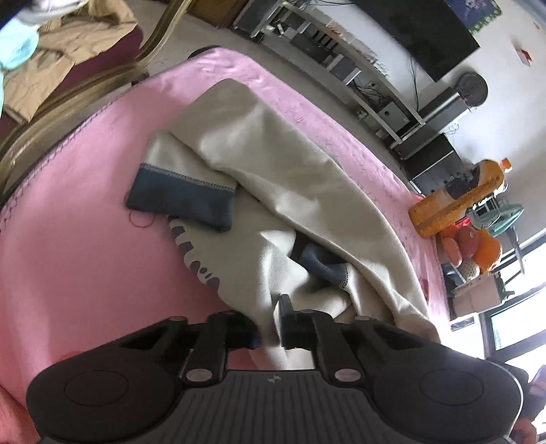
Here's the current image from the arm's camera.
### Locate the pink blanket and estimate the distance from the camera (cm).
(69, 239), 13.5 cm

